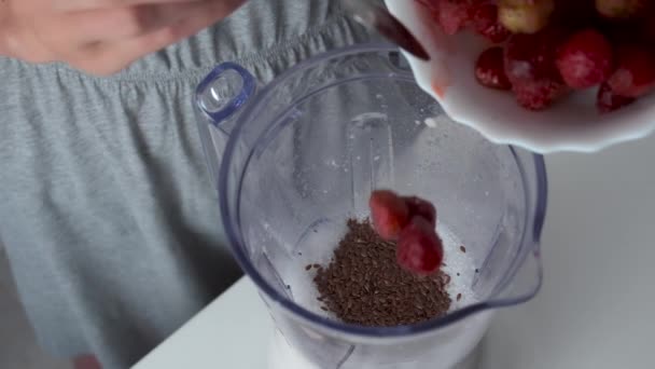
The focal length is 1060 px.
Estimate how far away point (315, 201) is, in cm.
56.1
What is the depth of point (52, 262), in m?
0.697
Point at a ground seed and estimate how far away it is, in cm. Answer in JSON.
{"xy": [377, 284], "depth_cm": 52.3}
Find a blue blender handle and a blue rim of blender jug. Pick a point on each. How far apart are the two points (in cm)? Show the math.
Blue blender handle: pixel (221, 109), depth ≈ 48.0 cm
Blue rim of blender jug: pixel (353, 328), depth ≈ 42.3 cm
Gap across the image ≈ 10.9 cm
Depth gap = 48.0 − 42.3 = 5.7 cm
Straight-line distance = √(gap across the image² + depth gap²) = √(10.9² + 5.7²) = 12.3 cm
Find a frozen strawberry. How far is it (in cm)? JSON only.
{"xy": [585, 59], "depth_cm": 42.0}
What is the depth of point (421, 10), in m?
0.455
